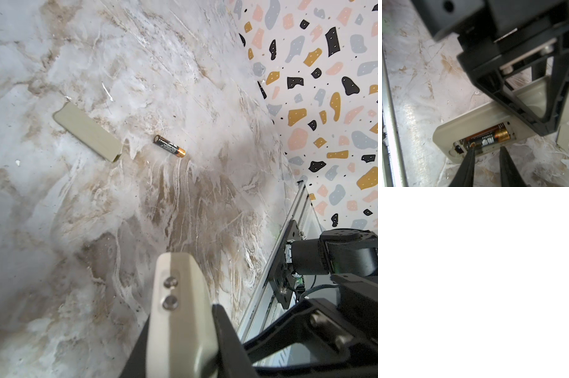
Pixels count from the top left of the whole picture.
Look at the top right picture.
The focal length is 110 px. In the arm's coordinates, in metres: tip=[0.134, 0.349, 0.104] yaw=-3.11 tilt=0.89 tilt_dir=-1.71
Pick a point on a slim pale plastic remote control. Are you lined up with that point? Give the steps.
Slim pale plastic remote control: pixel (469, 127)
Where the gripper would land if lowered straight down: (484, 151)
Gap right in the image ≈ -0.015 m
Gap up in the image ≈ 0.019 m
Image right, in the arm's axes = (cos(yaw), sin(yaw)) = (cos(-3.11), sin(-3.11)) = (-1.000, -0.032)
Image up, in the arm's axes = (-sin(yaw), cos(yaw)) = (0.032, -1.000)
Move = gap right * image right + gap up * image up = -0.015 * (-1.000, -0.032) + 0.019 * (0.032, -1.000) = (0.016, -0.019) m
Goal = tip + move = (0.134, 0.349) + (0.016, -0.019) = (0.150, 0.330) m
Distance to move = sqrt(0.016^2 + (-0.019)^2) = 0.025 m
Lined up (within 0.02 m)? 0.025 >= 0.02, so no
